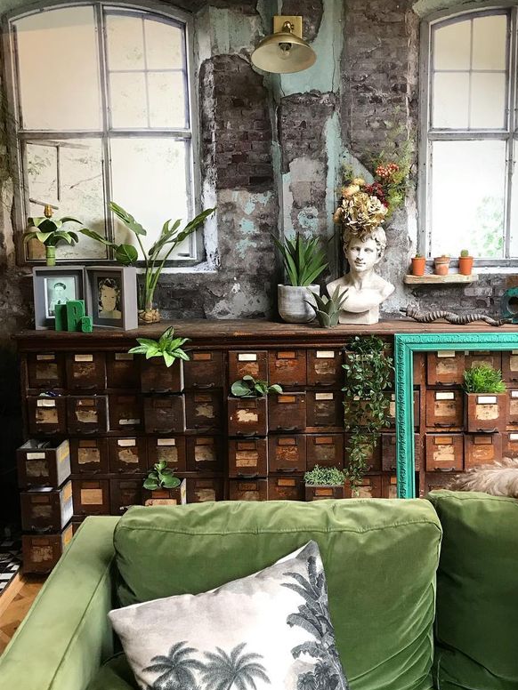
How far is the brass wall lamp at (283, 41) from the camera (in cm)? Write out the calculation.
Endpoints: (251, 55), (316, 55)
Physical size: about 31.6 cm
Size in pixels = 316 - 251 = 65 px
Focal length: about 600 px
Depth = focal length * physical size / size in pixels = 600 * 31.6 / 65 = 291.7 cm
